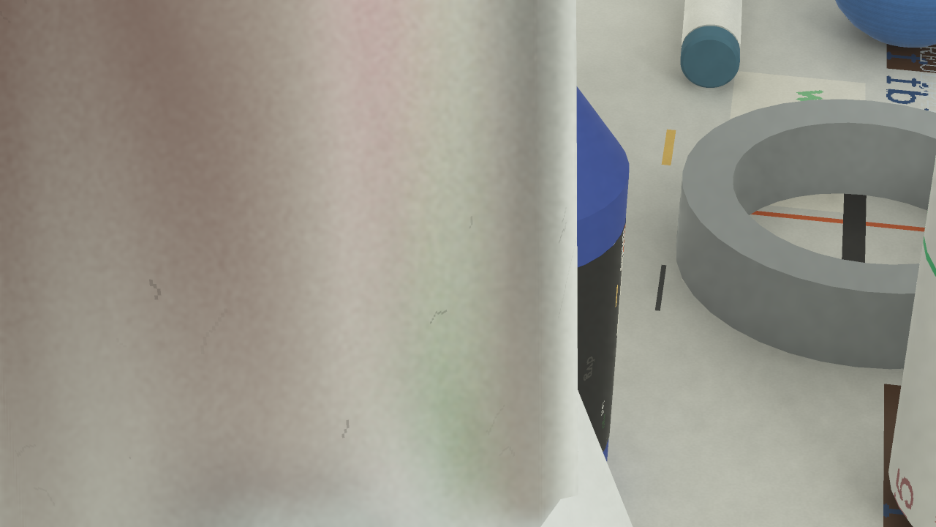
Which is nearer to the camera, would you say: pixel (720, 39) or pixel (408, 12)? Reply in plain English. -> Pixel (408, 12) is the nearer one.
Pixel (749, 156) vs pixel (288, 399): is the first one nearer the camera? Answer yes or no. -> No.
Camera distance of pixel (154, 98)? Reply in plain English. -> Around 27.2 cm.
how far away is pixel (154, 98) from pixel (408, 12)
Reply in plain English. -> I get 2.8 cm.
what is distance of pixel (431, 243) to the camera
Reply in plain English. -> About 28.9 cm from the camera.
Looking at this photo, what's the depth of pixel (442, 166)? Reply in plain English. -> 28.5 cm from the camera.
How far off is pixel (749, 156) from pixel (720, 39)? Reply in plain English. -> They're about 7.8 cm apart.
